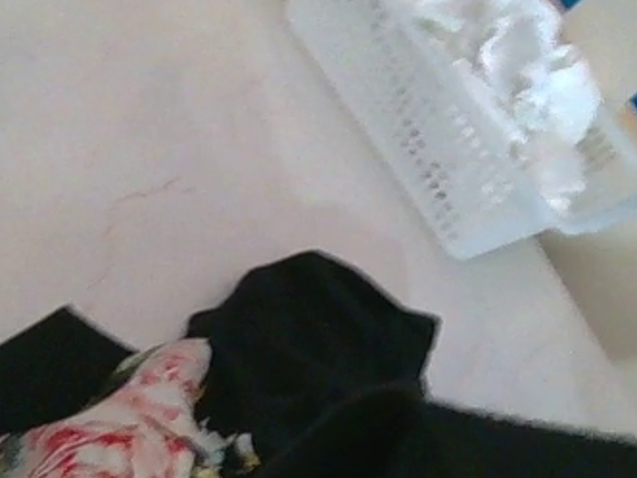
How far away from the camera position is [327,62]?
68.0 centimetres

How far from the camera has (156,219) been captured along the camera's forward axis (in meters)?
0.46

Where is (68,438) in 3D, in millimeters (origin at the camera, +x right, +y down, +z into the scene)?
(-89, 71, 255)

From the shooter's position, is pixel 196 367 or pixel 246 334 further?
pixel 246 334

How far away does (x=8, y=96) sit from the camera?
439 millimetres

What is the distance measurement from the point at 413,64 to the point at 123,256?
297 millimetres

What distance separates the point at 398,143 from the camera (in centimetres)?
65.0

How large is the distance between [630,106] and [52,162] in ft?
1.85

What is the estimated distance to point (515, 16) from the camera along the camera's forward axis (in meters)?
0.72

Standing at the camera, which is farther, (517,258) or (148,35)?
(517,258)

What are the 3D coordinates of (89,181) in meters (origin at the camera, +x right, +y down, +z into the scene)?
(-0.135, -0.034, 0.441)

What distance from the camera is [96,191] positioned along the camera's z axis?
44.1 centimetres

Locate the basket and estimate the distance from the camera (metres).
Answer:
(394,60), 0.624 metres

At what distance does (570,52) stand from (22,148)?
1.793 ft

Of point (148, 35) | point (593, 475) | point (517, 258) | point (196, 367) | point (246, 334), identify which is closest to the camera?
point (593, 475)

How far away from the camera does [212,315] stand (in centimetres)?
41.5

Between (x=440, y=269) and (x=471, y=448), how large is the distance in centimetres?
55.3

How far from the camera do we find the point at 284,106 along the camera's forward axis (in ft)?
2.04
